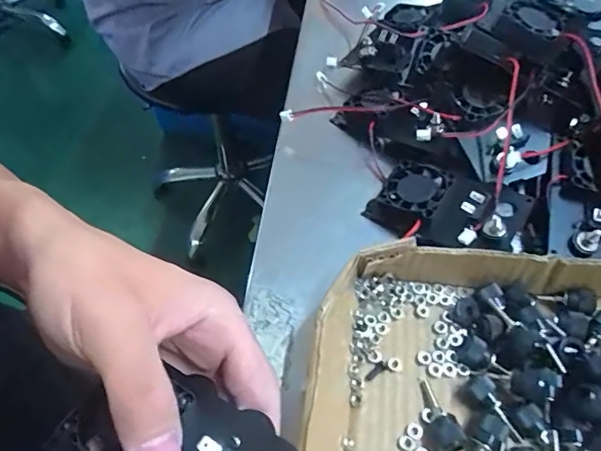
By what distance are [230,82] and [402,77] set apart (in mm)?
428

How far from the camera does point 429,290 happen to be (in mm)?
275

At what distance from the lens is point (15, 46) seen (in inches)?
64.81

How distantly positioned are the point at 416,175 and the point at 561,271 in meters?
0.104

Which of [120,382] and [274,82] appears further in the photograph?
[274,82]

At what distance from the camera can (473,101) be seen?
317mm

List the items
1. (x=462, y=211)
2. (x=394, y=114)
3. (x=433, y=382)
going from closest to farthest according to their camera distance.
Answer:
(x=433, y=382) → (x=462, y=211) → (x=394, y=114)

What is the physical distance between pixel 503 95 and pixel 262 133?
0.940 m

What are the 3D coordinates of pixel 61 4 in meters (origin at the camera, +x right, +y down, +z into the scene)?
(-0.870, -0.805, 1.709)

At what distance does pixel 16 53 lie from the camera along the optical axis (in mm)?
1653

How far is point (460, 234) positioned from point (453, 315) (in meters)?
0.049

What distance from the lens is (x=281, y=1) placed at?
2.378 feet

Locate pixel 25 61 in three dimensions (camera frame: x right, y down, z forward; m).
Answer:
(-0.980, -0.584, 1.669)

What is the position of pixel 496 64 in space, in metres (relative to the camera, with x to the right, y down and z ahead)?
(0.127, -0.104, 0.304)

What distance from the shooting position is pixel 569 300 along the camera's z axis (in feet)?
0.844

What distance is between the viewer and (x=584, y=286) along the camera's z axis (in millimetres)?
260

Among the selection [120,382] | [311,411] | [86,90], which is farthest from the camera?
[86,90]

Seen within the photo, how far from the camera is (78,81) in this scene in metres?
1.705

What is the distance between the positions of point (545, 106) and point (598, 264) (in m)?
0.125

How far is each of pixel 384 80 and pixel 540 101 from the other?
0.364ft

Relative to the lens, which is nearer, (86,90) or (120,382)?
(120,382)

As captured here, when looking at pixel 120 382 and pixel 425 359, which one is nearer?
pixel 120 382

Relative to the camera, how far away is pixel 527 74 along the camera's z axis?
0.297 metres
